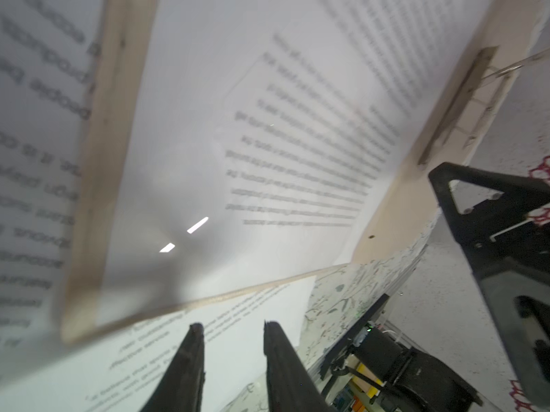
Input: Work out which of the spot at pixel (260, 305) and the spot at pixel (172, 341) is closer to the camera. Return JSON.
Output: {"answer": "spot at pixel (172, 341)"}
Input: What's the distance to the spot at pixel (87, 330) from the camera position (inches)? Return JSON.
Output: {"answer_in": 2.8}
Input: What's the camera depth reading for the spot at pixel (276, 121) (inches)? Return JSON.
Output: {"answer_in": 3.5}
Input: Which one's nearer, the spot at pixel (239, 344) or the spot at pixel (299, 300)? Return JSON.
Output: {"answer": "spot at pixel (239, 344)"}
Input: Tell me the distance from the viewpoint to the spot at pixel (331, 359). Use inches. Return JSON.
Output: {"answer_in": 15.1}
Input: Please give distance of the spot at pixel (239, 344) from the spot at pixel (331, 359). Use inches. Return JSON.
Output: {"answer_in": 11.4}
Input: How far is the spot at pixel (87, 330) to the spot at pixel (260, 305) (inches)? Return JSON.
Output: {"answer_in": 3.9}
